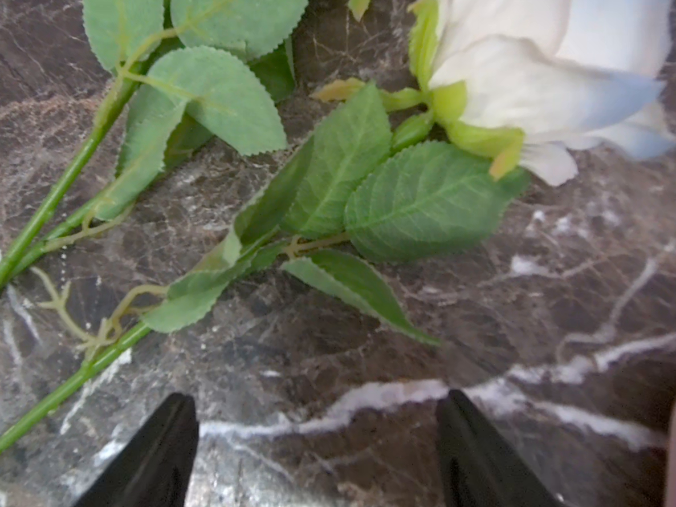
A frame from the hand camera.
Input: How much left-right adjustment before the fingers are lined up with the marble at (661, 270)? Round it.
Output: 11 cm right.
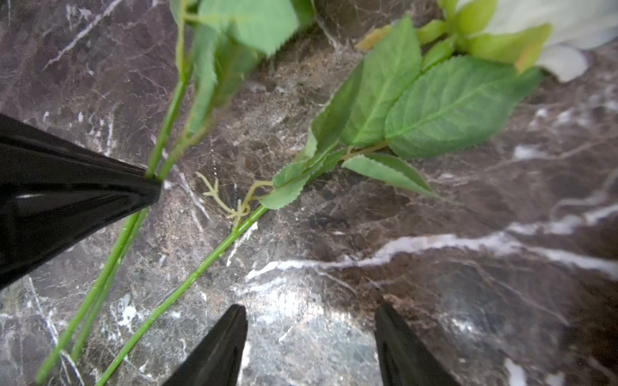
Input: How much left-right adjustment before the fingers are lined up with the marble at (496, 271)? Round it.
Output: 9 cm right.
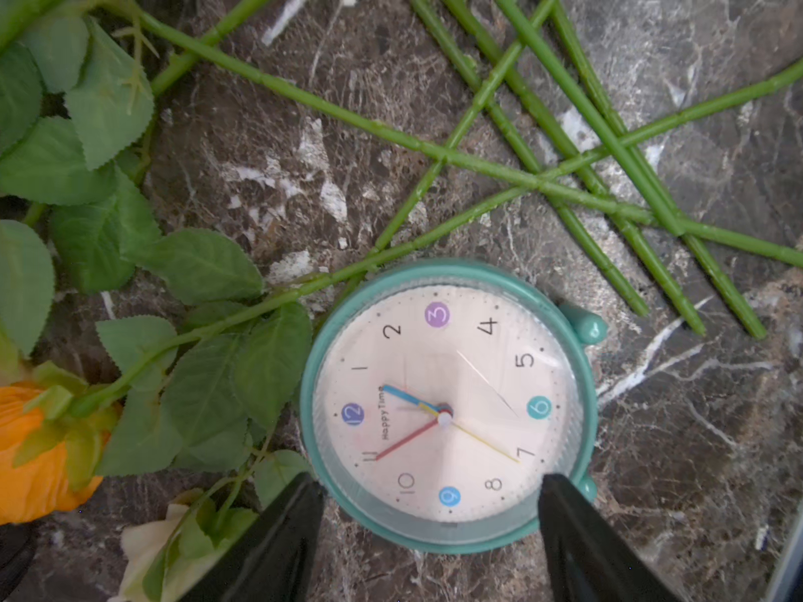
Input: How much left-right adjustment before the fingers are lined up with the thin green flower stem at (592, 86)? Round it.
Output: 7 cm right.
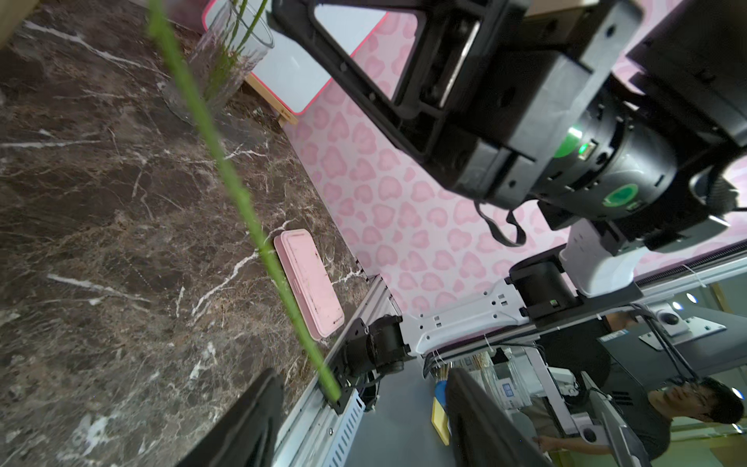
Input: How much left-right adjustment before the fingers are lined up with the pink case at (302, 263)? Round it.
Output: 12 cm left.
